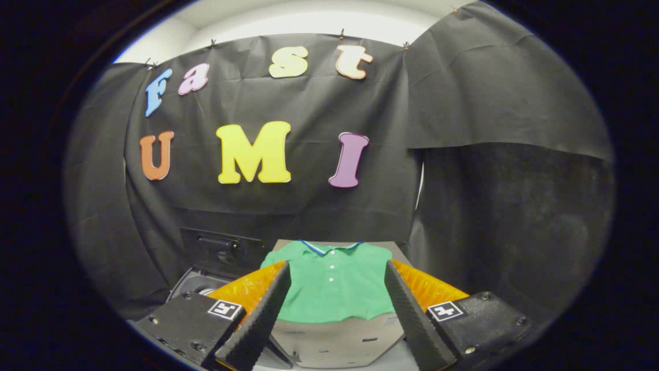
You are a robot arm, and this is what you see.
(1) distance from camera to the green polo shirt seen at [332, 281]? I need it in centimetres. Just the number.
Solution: 34.8
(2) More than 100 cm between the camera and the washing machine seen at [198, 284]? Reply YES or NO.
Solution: NO.
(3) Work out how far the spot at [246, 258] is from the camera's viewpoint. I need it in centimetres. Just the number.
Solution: 55.9
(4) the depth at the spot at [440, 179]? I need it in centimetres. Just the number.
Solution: 68.6
